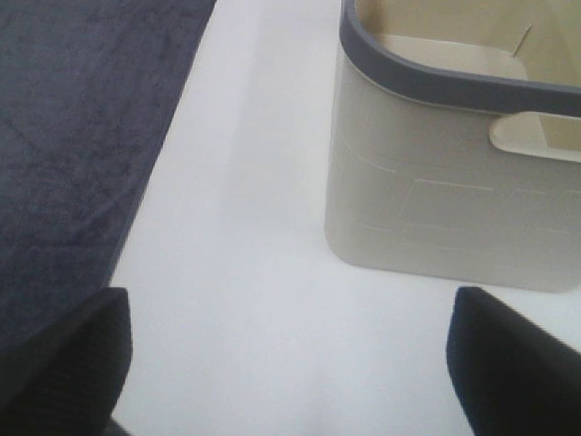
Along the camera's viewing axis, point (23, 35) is 53.0 cm out.
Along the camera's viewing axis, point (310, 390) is 35.2 cm out.
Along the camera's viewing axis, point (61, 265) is 39.0 cm out.
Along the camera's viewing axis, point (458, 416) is 35.1 cm out.
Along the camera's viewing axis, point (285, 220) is 42.5 cm out.
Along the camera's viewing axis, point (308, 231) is 42.1 cm out.
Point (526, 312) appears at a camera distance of 39.7 cm.
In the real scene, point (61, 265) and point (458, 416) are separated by 31.0 cm, point to point.
